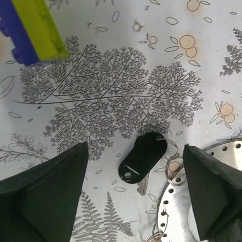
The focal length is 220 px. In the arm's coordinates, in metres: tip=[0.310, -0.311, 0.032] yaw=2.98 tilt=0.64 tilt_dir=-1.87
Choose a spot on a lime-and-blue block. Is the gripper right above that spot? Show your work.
Lime-and-blue block: pixel (31, 30)
Spot straight below the gripper: (132, 141)
Error right in the image ≈ -0.057 m
Error up in the image ≈ 0.075 m
Image right, in the arm's axes = (cos(yaw), sin(yaw)) = (cos(2.98), sin(2.98)) = (-0.987, 0.161)
Image up, in the arm's axes = (-sin(yaw), cos(yaw)) = (-0.161, -0.987)
Move = error right × image right + error up × image up = -0.057 × (-0.987, 0.161) + 0.075 × (-0.161, -0.987) = (0.044, -0.083) m
Goal = tip + move = (0.310, -0.311) + (0.044, -0.083) = (0.354, -0.394) m
Length of the move = √(0.044² + (-0.083)²) = 0.094 m
Lined up (within 0.02 m)? 0.094 ≥ 0.02, so no
